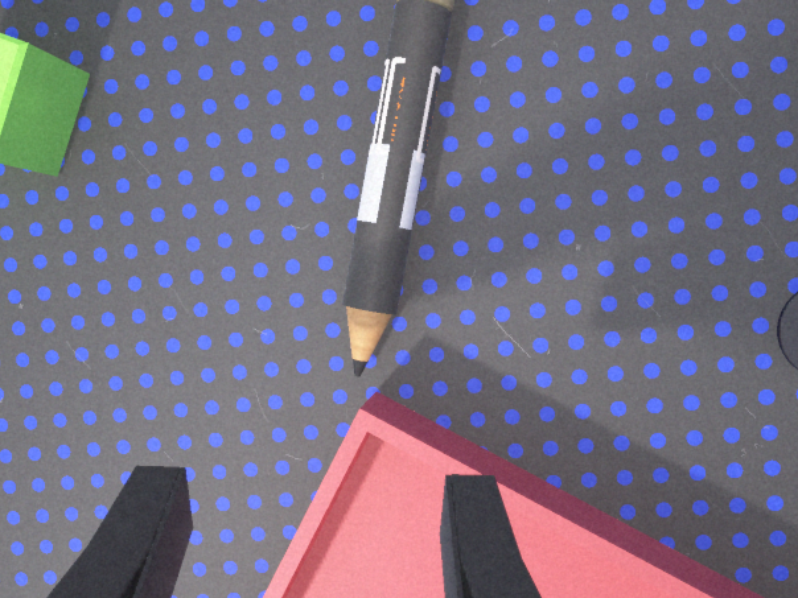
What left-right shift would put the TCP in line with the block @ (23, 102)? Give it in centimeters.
8.0 cm left
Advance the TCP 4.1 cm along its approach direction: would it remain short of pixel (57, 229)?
yes
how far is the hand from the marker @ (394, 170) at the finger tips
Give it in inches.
3.5 in
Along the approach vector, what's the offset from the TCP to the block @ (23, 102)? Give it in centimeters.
8.6 cm
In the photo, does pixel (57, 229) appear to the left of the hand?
yes
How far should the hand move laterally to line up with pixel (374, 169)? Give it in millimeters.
10 mm right
